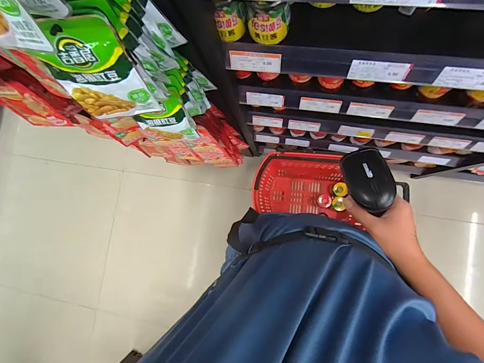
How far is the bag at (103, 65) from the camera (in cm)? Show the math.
Endpoints: (40, 18), (132, 115)
Real size ~ 17.4 cm
Apparent size = sqrt((132 - 40)**2 + (115 - 18)**2) = 134 px
Focal length ~ 260 px
Distance from the camera = focal length * real size / apparent size = 260 * 17.4 / 134 = 33.8 cm
